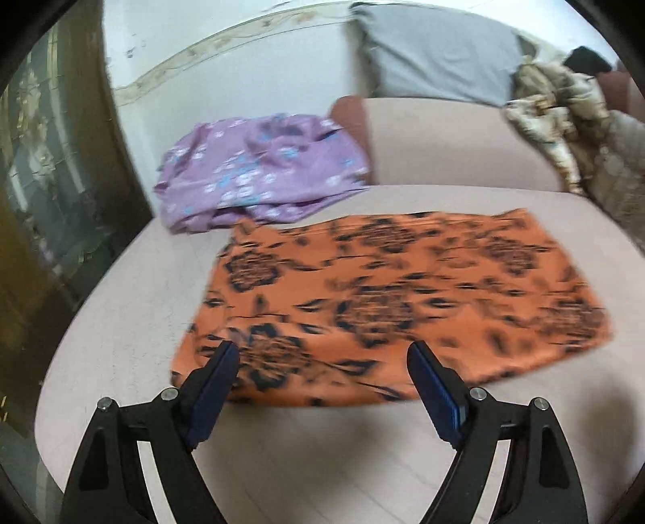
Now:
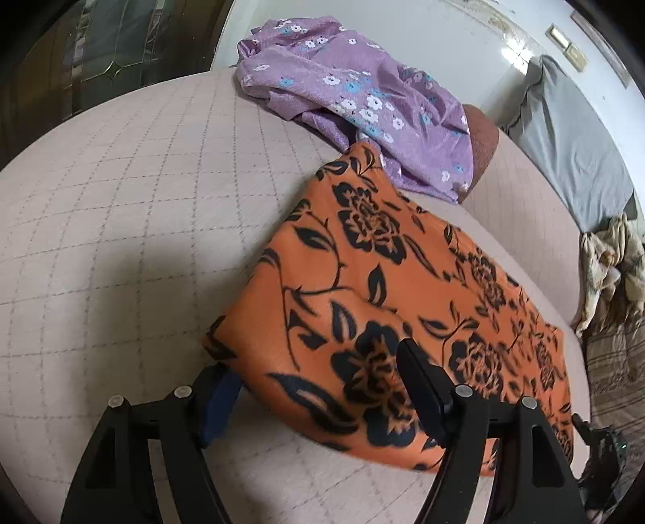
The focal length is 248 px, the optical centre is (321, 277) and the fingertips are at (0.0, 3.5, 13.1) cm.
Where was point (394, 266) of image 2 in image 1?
[272, 285]
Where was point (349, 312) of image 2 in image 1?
[238, 328]
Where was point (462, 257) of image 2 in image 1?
[348, 237]
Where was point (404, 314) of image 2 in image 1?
[282, 310]
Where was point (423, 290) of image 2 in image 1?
[299, 286]
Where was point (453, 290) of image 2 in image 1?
[335, 268]
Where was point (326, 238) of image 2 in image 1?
[219, 299]
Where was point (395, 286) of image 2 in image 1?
[273, 298]
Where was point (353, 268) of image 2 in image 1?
[240, 304]
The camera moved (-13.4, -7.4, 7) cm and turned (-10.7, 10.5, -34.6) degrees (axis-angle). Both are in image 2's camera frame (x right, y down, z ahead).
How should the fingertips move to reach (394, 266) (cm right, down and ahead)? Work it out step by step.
Match in image 1: (272, 285)
Lens distortion: small
Without the rotation = (272, 285) rotated by (10.7, -10.5, 34.6) degrees = (242, 194)
Disparity in x = 242 - 394 = -152 px
Pixels from centre = 242 - 321 = -79 px
Depth = (focal length * move right - pixels from centre * move ahead) / disparity = (248 * (-13.4) - (-79) * 7) / (-152) = (-3323.2 - (-553)) / (-152) = -2770.2 / (-152) = 18.2 cm
Right of the camera ≈ 5.5 cm
Down from the camera ≈ -0.9 cm
Offset = (right, down, depth) - fingertips = (5.5, -0.9, 18.2) - (0.0, 3.5, 13.1) = (5.5, -4.4, 5.1) cm
Between the fingers? no
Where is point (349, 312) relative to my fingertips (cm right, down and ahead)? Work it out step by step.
Match in image 1: (238, 328)
Lens distortion: small
Without the rotation = (238, 328) rotated by (10.7, -10.5, 34.6) degrees = (184, 211)
Disparity in x = 184 - 349 = -165 px
Pixels from centre = 184 - 321 = -137 px
Depth = (focal length * move right - pixels from centre * move ahead) / disparity = (248 * (-13.4) - (-137) * 7) / (-165) = (-3323.2 - (-959)) / (-165) = -2364.2 / (-165) = 14.3 cm
Right of the camera = (x - centre x) * depth / focal length = (349 - 321) * 14.3 / 248 = 1.6 cm
Down from the camera = (y - centre y) * depth / focal length = (312 - 277) * 14.3 / 248 = 2.0 cm
Offset = (right, down, depth) - fingertips = (1.6, 2.0, 14.3) - (0.0, 3.5, 13.1) = (1.6, -1.5, 1.2) cm
Between the fingers? no
